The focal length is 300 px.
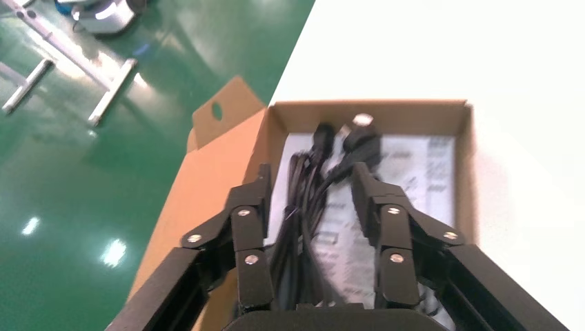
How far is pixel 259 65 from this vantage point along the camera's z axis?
1603 mm

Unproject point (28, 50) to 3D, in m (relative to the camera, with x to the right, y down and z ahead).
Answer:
(-1.945, -0.873, 2.190)

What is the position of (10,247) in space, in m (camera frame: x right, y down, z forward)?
(-1.336, 0.369, 1.406)

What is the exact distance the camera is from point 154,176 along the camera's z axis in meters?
1.410

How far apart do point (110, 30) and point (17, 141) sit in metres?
0.922

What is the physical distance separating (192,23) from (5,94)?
134.5cm

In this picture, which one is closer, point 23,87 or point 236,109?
point 236,109

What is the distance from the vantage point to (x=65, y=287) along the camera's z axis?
4.069ft

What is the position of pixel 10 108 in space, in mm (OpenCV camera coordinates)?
(-1818, -390, 1916)

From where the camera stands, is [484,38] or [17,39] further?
[17,39]

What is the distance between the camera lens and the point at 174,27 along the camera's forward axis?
1.938 meters

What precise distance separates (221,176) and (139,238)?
1.160 metres

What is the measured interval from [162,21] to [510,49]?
2.203 meters

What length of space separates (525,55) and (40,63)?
271.3 cm

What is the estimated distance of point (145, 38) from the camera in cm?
195.1

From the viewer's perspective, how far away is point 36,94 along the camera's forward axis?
192.7cm

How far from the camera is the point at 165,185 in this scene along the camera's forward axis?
1.373 meters

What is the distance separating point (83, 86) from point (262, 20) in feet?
3.923

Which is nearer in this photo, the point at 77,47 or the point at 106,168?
the point at 106,168

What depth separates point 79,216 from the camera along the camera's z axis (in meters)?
1.398

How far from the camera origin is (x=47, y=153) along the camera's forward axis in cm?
165.1

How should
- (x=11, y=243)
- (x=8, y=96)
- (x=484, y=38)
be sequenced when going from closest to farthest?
(x=484, y=38), (x=11, y=243), (x=8, y=96)

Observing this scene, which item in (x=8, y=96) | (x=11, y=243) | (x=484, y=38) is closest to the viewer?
(x=484, y=38)
